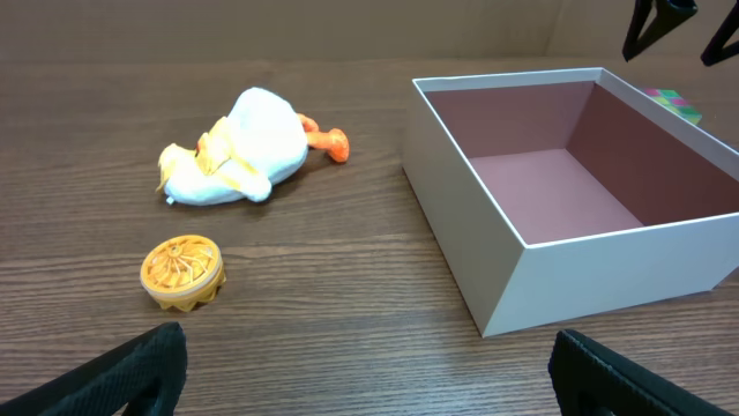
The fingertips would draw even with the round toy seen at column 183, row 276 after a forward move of 0.129 metres.
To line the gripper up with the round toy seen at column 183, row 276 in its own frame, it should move 0.123 metres left and 0.075 metres down.
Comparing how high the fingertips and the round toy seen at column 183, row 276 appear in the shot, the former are lower.
